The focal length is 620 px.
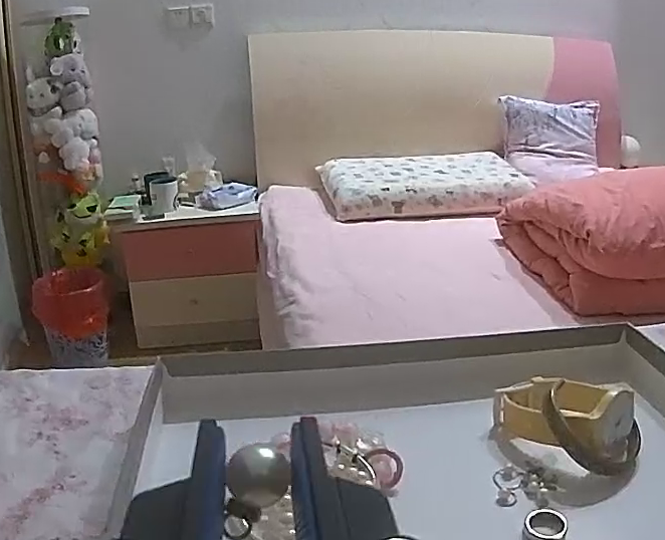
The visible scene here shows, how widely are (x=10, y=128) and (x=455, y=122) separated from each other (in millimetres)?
1630

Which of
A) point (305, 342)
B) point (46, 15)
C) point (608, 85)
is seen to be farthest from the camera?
point (608, 85)

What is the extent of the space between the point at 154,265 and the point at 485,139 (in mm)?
1297

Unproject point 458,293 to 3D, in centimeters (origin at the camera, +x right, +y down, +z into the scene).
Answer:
(28.1, 5.1, 135.7)

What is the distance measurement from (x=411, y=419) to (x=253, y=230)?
162.4 cm

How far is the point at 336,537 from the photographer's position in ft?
0.27

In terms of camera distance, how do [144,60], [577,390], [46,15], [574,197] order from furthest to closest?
[144,60] → [46,15] → [574,197] → [577,390]

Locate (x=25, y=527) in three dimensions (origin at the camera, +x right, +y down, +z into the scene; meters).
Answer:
(-0.152, 0.131, 0.264)

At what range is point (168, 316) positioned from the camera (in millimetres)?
2004

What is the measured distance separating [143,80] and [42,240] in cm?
70.1

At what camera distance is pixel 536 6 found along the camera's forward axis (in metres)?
2.23

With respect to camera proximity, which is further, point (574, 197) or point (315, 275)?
point (315, 275)

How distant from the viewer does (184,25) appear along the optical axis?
2.06m

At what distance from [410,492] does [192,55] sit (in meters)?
2.07

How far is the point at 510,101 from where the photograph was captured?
7.150 ft

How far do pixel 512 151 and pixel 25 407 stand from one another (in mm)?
2094

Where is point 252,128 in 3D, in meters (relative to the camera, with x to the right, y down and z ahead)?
(-0.285, -0.517, 2.210)

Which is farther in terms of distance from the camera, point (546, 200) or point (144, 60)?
point (144, 60)

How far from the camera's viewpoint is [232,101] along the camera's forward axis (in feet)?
7.12

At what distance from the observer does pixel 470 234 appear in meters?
1.72

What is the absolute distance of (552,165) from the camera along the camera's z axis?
2.13m

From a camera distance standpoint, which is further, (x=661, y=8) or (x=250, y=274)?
(x=661, y=8)

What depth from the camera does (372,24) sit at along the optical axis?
216.3 centimetres
